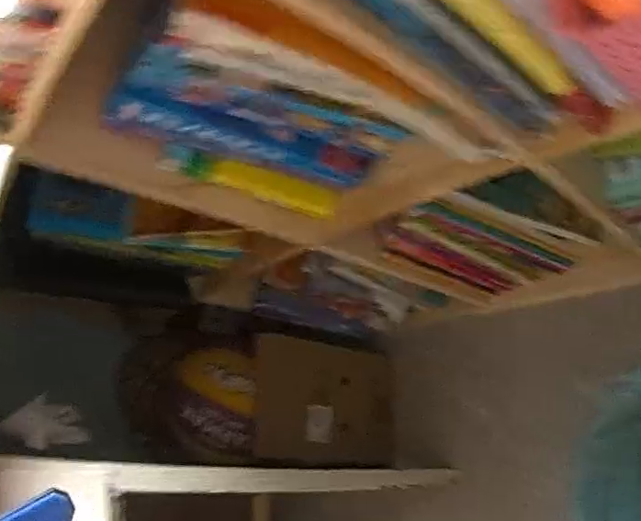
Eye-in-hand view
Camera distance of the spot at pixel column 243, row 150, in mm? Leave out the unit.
549

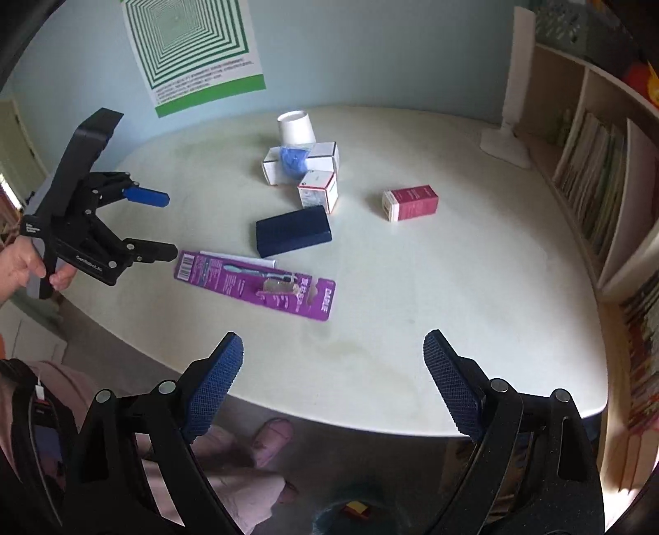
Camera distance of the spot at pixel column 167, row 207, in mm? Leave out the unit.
402

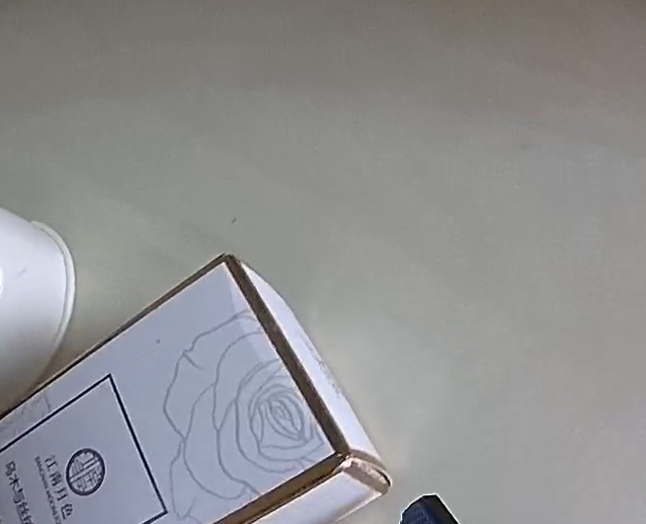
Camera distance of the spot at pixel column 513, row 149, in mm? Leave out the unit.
166

